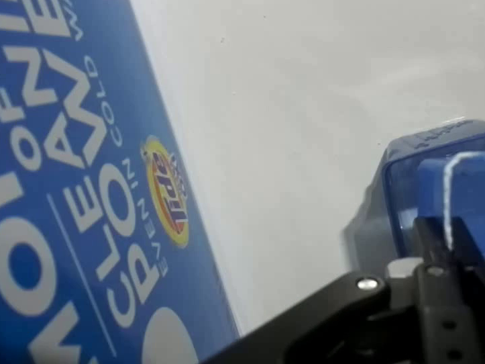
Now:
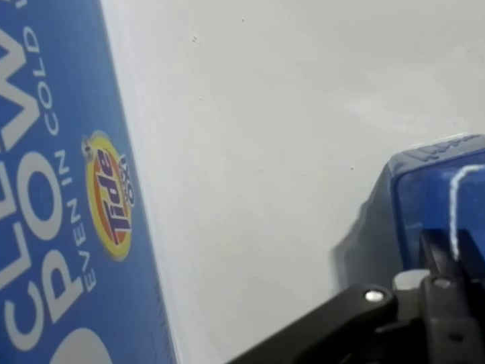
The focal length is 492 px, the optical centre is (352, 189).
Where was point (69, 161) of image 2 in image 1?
[133, 167]
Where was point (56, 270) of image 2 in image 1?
[137, 260]
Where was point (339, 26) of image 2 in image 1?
[353, 11]
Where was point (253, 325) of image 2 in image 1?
[302, 294]
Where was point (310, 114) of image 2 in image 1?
[335, 97]
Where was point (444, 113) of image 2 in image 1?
[461, 82]
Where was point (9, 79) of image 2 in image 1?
[81, 105]
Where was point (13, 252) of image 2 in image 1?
[106, 249]
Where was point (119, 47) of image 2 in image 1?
[156, 54]
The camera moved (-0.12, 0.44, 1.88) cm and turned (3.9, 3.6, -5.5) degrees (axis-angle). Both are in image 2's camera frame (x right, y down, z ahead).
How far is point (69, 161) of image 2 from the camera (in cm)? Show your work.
Same point in image 1: (133, 167)
Lens distortion: small
Corrected for the turn = (133, 167) rotated by (-3.9, -3.6, 5.5) degrees = (97, 177)
Parallax in x = 97 - 69 = 28 px
Pixels from centre = 97 - 352 = -255 px
Depth = (focal length · move right - pixels from centre · move ahead) / parallax = (492 · (-0.12) - (-255) · 1.88) / 28 = (-59.04 - (-479.4)) / 28 = 420.36 / 28 = 15.0 cm
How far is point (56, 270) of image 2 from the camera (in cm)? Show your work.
Same point in image 1: (137, 260)
Lens distortion: small
Corrected for the turn = (137, 260) rotated by (-3.9, -3.6, 5.5) degrees = (89, 274)
Parallax in x = 89 - 56 = 33 px
Pixels from centre = 89 - 352 = -263 px
Depth = (focal length · move right - pixels from centre · move ahead) / parallax = (492 · (-0.12) - (-263) · 1.88) / 33 = (-59.04 - (-494.44)) / 33 = 435.4 / 33 = 13.2 cm
